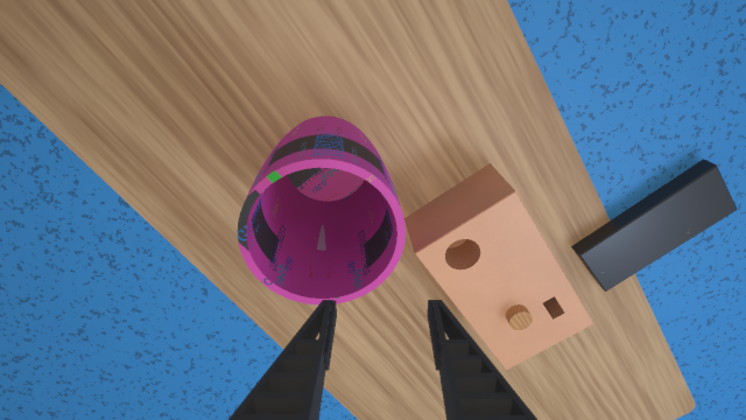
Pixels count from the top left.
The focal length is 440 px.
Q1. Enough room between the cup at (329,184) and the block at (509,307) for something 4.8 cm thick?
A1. No

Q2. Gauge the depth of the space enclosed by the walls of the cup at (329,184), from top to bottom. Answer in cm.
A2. 8.1

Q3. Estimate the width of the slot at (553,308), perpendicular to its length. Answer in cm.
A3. 0.8

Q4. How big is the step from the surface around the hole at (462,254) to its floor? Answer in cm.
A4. 2.2

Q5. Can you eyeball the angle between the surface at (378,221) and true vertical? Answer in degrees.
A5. 3

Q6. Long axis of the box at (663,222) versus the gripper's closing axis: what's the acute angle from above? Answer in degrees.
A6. 39

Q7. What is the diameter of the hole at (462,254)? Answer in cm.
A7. 1.9

